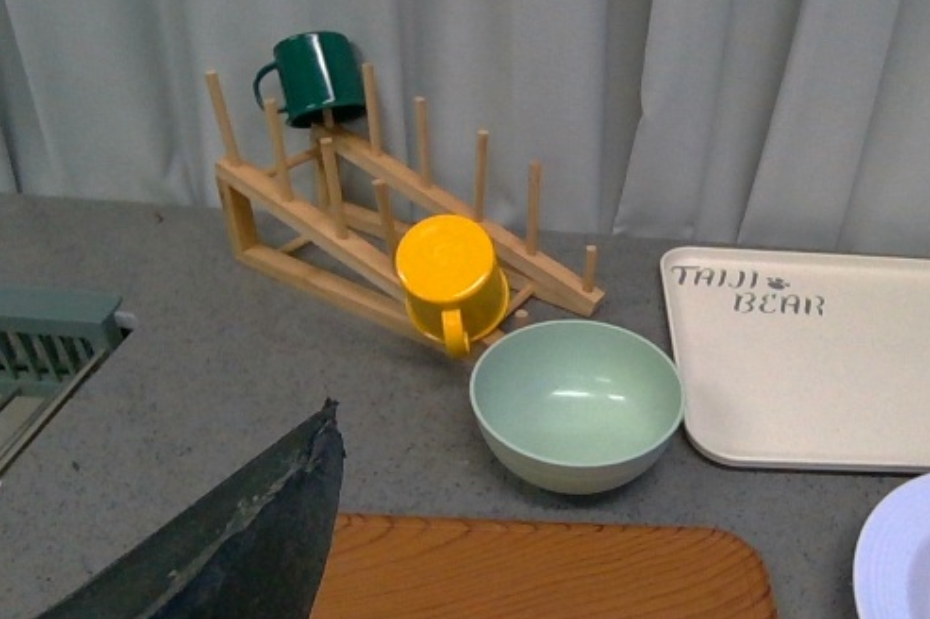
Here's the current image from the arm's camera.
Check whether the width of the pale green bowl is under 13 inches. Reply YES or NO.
YES
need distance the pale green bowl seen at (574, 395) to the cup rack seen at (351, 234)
It comes to 9 inches.
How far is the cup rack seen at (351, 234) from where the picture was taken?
Close to 24 inches.
